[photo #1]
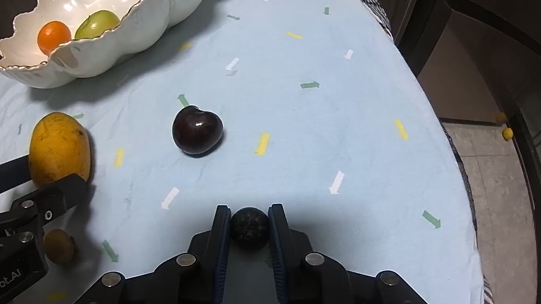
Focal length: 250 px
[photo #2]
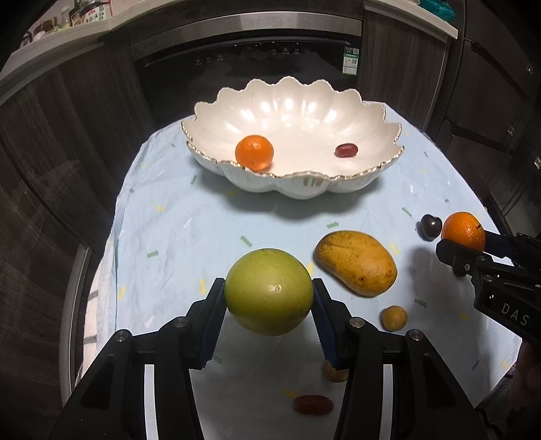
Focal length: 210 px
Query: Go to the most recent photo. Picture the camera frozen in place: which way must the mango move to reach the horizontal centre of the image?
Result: left
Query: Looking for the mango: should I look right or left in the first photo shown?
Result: left
